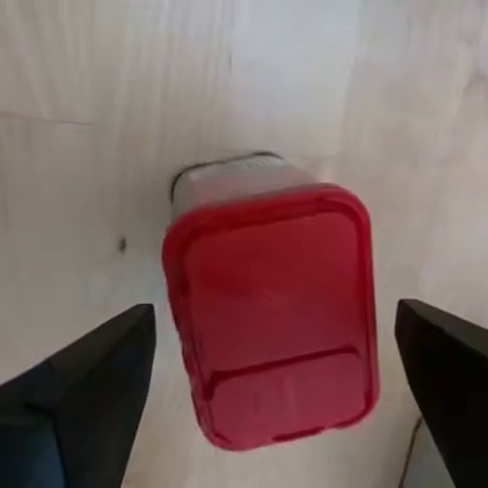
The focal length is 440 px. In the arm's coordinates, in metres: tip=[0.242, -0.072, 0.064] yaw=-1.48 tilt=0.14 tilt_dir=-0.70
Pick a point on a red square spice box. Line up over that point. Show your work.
Red square spice box: at (271, 315)
Where the gripper would land: (273, 320)
Gap right in the image: about -0.003 m
Gap up in the image: about 0.005 m
Image right, in the arm's axes = (cos(yaw), sin(yaw)) = (cos(-1.48), sin(-1.48)) = (0.091, -0.996)
Image up, in the arm's axes = (-sin(yaw), cos(yaw)) = (0.996, 0.091)
Move = gap right * image right + gap up * image up = -0.003 * (0.091, -0.996) + 0.005 * (0.996, 0.091) = (0.005, 0.003) m
Target = tip + move = (0.242, -0.072) + (0.005, 0.003) = (0.247, -0.069) m
Length of the move = sqrt(0.005^2 + 0.003^2) = 0.006 m
Already lined up (within 0.02 m)? 0.006 < 0.02, so yes
